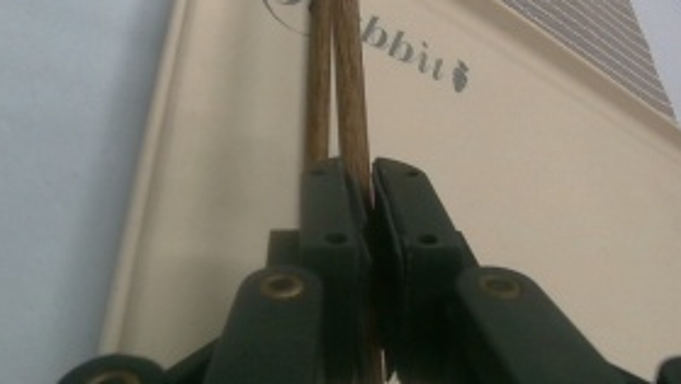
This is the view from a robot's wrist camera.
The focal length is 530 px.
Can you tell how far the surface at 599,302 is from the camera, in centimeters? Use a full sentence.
The distance from the camera to the surface at 599,302 is 23.4 cm.

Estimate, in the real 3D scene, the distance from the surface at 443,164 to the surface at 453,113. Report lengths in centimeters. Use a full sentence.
Measured point to point, the surface at 443,164 and the surface at 453,113 are 2.8 cm apart.

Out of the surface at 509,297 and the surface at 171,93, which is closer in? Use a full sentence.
Of the surface at 509,297 and the surface at 171,93, nearest the camera position is the surface at 509,297.

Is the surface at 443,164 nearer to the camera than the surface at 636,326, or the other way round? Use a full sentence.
Between the surface at 636,326 and the surface at 443,164, the one that comes first in depth is the surface at 443,164.

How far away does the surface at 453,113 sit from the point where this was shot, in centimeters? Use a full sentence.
From where the picture was taken, the surface at 453,113 is about 21.6 cm away.

